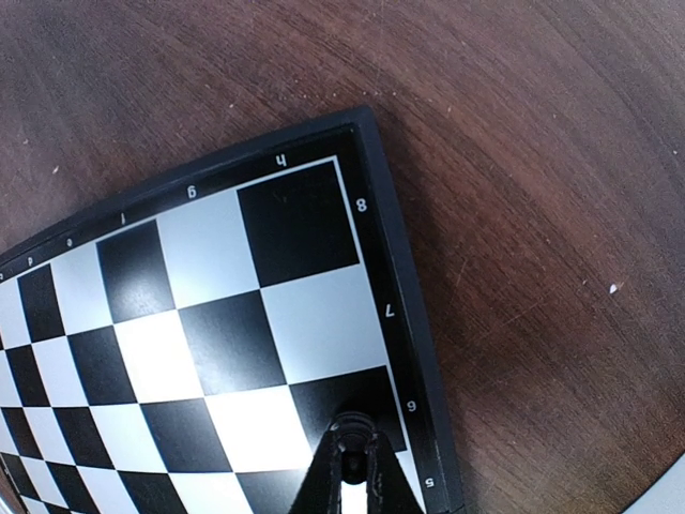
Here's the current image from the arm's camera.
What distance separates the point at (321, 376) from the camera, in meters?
0.107 meters
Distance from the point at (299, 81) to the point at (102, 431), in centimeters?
16.4 centimeters
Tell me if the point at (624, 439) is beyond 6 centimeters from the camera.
Yes
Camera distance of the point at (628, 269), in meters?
0.111 meters
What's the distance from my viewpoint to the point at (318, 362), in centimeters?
10.7 centimeters
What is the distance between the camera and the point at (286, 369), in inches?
4.3 inches
